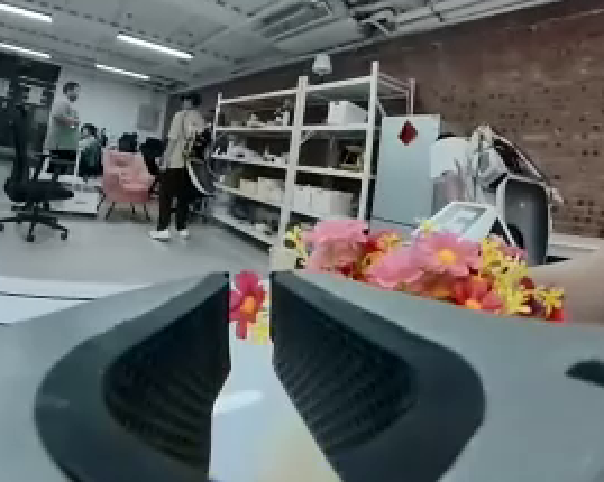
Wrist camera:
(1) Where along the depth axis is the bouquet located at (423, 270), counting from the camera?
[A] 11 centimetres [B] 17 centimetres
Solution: [B] 17 centimetres
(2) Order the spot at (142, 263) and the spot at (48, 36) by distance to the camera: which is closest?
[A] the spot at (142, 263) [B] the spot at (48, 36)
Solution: [A] the spot at (142, 263)
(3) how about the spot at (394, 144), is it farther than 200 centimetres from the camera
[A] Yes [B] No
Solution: [A] Yes
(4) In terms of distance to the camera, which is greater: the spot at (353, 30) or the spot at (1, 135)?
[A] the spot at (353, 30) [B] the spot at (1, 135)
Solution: [B] the spot at (1, 135)
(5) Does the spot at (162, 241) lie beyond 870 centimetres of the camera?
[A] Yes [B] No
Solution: [B] No
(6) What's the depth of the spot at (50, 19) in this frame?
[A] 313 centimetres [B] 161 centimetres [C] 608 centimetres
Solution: [A] 313 centimetres
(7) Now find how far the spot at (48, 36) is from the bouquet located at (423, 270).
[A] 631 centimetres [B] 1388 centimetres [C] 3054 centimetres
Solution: [A] 631 centimetres
